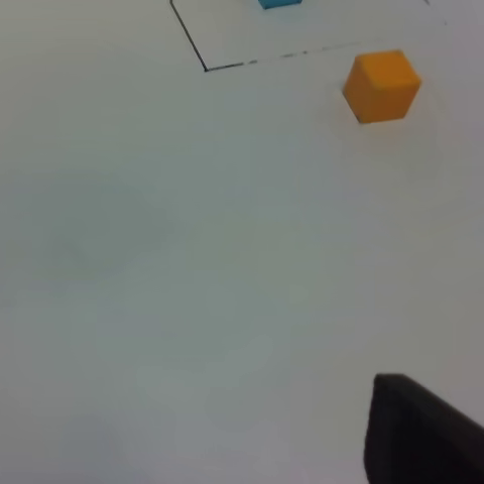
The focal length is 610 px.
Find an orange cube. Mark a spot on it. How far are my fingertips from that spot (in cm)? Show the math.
Where the fingertips would meet: pixel (183, 394), depth ≈ 12.4 cm
Orange cube: pixel (382, 87), depth ≈ 47.1 cm
Forward = object depth − fingertip depth = 47.1 − 12.4 = 34.7 cm
Right of the fingertips ≈ 16.2 cm
Down from the fingertips ≈ -15.1 cm
Straight-line distance = √(forward² + right² + down²) = √(34.7² + 16.2² + (-15.1)²) = 41.2 cm
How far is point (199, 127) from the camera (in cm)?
48.9
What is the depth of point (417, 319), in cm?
39.7
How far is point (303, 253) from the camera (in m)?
0.423
